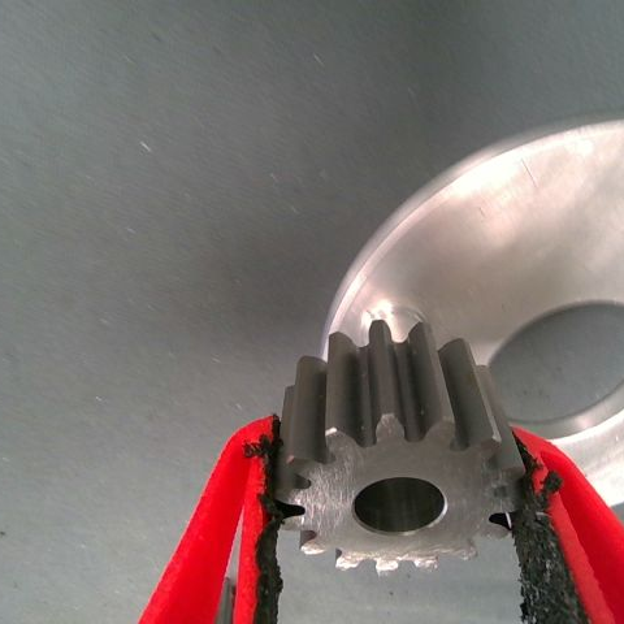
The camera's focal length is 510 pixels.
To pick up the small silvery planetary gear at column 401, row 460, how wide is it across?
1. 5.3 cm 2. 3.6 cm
2.

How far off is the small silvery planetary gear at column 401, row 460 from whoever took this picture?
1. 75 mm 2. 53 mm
1.

